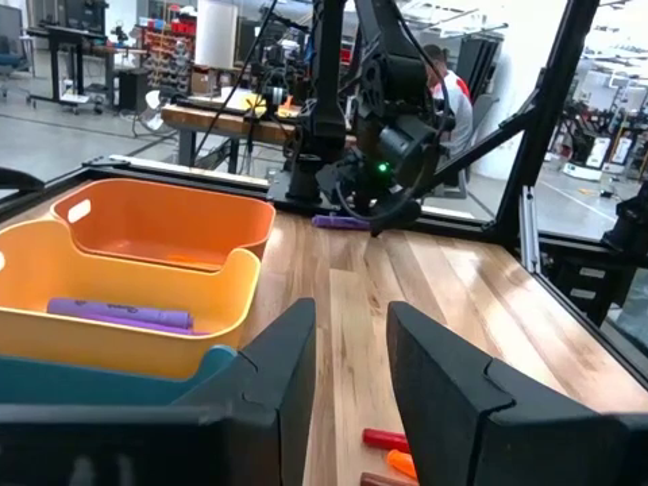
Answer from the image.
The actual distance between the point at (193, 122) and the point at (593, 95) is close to 4.2 meters.
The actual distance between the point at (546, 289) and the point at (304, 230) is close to 0.4 meters.
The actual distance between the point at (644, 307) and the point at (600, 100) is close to 2.9 meters.
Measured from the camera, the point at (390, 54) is 0.5 meters away.
